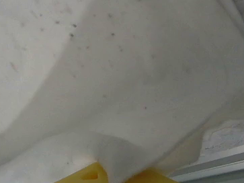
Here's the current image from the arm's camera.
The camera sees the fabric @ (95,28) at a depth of 185 mm.
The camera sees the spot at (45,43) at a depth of 222 mm.
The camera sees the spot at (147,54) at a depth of 180 mm.
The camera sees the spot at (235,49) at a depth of 148 mm.
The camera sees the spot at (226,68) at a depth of 159 mm.
